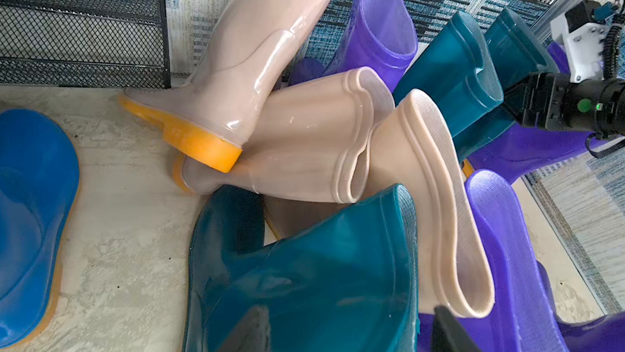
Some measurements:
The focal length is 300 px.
(1) does the gripper need to shift right to line up with the beige boot seen at 207,114
A. No B. Yes
Solution: A
(2) Tell me how far into the scene the beige boot seen at 207,114 sits, measured from the camera.
A. 0.29 m B. 0.53 m
Solution: A
